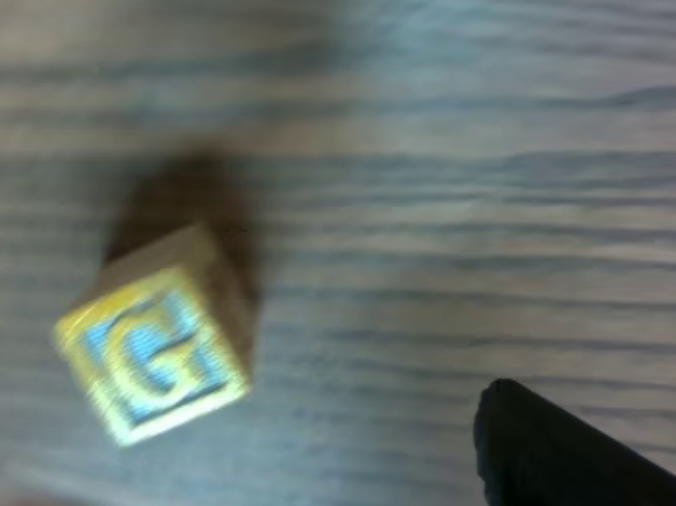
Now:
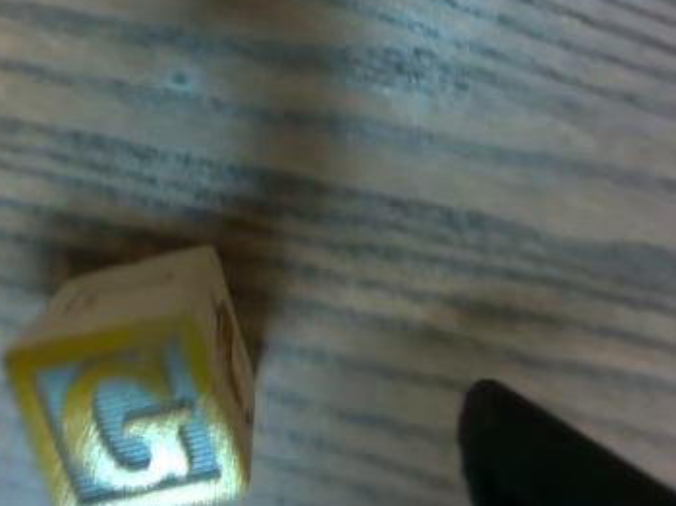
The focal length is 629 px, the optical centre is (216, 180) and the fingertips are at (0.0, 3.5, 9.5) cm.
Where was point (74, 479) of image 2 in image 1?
[124, 408]
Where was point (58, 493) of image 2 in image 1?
[115, 420]
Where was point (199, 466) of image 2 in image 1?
[209, 381]
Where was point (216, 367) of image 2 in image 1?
[209, 306]
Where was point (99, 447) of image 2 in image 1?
[136, 380]
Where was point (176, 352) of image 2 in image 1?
[177, 300]
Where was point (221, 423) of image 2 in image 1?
[219, 345]
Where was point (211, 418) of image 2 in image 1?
[212, 343]
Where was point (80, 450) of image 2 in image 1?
[125, 386]
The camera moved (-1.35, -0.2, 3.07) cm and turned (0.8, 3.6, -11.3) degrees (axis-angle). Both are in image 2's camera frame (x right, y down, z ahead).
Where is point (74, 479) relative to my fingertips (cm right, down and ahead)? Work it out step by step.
Same point in image 1: (124, 408)
Lens distortion: small
Without the rotation = (124, 408) rotated by (-0.8, -3.6, 11.3) degrees = (38, 394)
Disparity in y = 394 - 479 = -85 px
Pixels from centre = 394 - 180 = 214 px
Depth = (focal length × move down - pixels from centre × move ahead) / disparity = (629 × (-0.2) - 214 × 3.07) / (-85) = (-125.8 - 656.98) / (-85) = -782.78 / (-85) = 9.2 cm
Right of the camera = (x - centre x) × depth / focal length = (74 - 216) × 9.2 / 629 = -2.1 cm
Down from the camera = (y - centre y) × depth / focal length = (479 - 180) × 9.2 / 629 = 4.4 cm
Offset = (right, down, depth) - fingertips = (-2.1, 4.4, 9.2) - (0.0, 3.5, 9.5) = (-2.1, 0.9, -0.3) cm
Would closing now pinch that exact spot? maybe
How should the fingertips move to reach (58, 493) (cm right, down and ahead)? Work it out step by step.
Same point in image 1: (115, 420)
Lens distortion: small
Without the rotation = (115, 420) rotated by (-0.8, -3.6, 11.3) degrees = (26, 405)
Disparity in y = 405 - 493 = -88 px
Pixels from centre = 405 - 180 = 225 px
Depth = (focal length × move down - pixels from centre × move ahead) / disparity = (629 × (-0.2) - 225 × 3.07) / (-88) = (-125.8 - 690.75) / (-88) = -816.55 / (-88) = 9.3 cm
Right of the camera = (x - centre x) × depth / focal length = (58 - 216) × 9.3 / 629 = -2.3 cm
Down from the camera = (y - centre y) × depth / focal length = (493 - 180) × 9.3 / 629 = 4.6 cm
Offset = (right, down, depth) - fingertips = (-2.3, 4.6, 9.3) - (0.0, 3.5, 9.5) = (-2.3, 1.1, -0.2) cm
Would closing now pinch that exact spot? maybe
